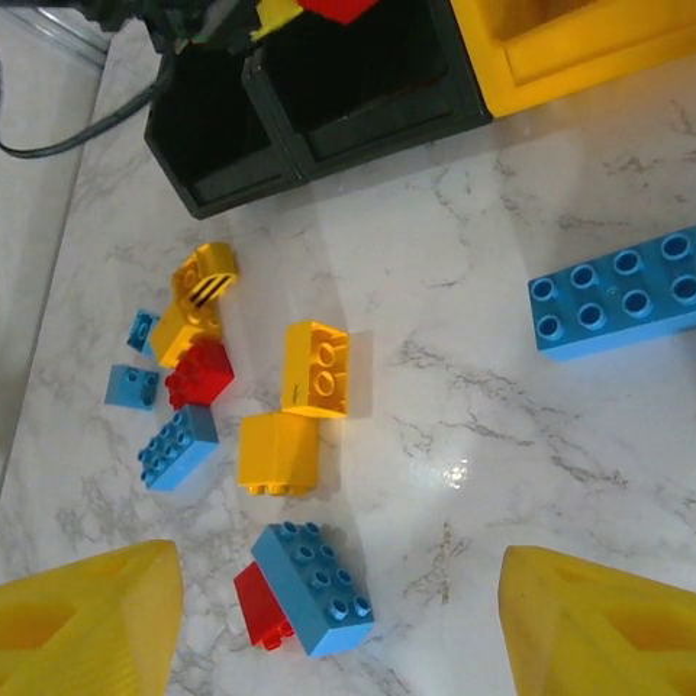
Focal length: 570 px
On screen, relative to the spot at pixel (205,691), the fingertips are higher.
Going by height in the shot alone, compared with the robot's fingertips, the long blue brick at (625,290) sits higher.
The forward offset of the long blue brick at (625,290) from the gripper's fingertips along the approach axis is 130 mm.
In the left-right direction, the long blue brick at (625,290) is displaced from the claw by 104 mm right.
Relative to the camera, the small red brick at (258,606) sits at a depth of 303 mm.
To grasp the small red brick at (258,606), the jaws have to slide left.
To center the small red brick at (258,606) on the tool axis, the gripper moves 44 mm left and 178 mm down.
